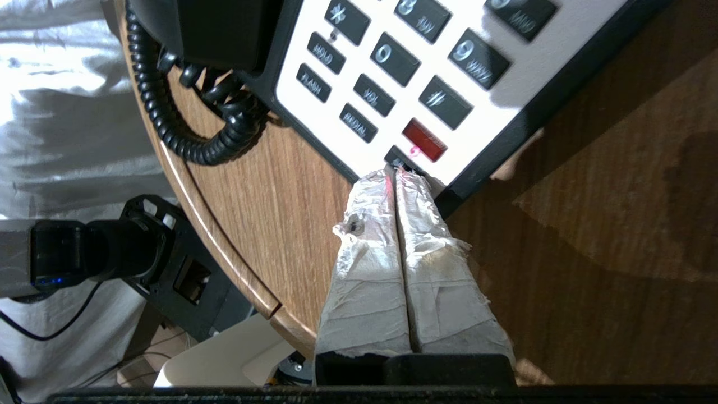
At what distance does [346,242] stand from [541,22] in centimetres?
7.3

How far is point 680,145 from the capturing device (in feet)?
0.367

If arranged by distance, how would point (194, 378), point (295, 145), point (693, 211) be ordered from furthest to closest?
1. point (194, 378)
2. point (295, 145)
3. point (693, 211)

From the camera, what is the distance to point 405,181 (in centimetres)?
12.0

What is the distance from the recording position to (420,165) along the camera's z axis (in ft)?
0.398

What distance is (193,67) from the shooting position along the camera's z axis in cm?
14.3

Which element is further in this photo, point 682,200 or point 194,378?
point 194,378

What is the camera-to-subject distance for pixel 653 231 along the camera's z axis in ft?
0.406

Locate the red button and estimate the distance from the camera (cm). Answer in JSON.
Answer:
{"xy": [424, 139], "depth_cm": 11.6}

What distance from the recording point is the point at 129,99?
494 millimetres

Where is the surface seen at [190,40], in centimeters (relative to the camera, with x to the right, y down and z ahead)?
(-5.7, -5.4, 11.9)

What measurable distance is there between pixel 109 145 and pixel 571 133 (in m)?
0.580

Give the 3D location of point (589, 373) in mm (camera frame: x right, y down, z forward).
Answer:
(97, 73, 153)

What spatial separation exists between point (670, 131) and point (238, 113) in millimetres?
166

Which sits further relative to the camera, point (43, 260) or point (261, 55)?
point (43, 260)

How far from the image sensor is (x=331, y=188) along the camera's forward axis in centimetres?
18.4

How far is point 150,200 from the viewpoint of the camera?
0.566 meters

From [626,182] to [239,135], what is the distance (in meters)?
0.167
